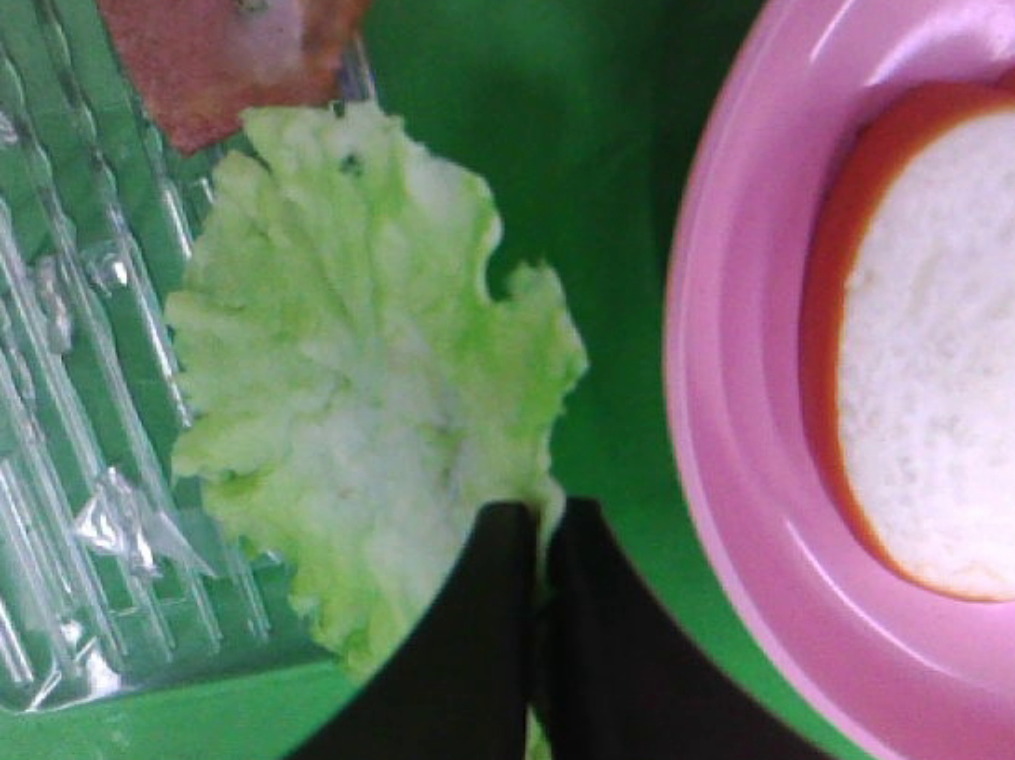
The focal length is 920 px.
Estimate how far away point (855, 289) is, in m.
0.156
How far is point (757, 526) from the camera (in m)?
0.172
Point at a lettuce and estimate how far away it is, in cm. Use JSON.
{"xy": [373, 395], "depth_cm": 13.9}
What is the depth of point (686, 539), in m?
0.194
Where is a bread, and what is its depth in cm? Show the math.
Pixel: (969, 297)
Opposite edges: (966, 84), (966, 597)
Span in the image = 597 - 84 = 513 px
Real span ≈ 9.3 cm
Distance = focal length * real span / span in the image = 920 * 9.3 / 513 = 16.7 cm
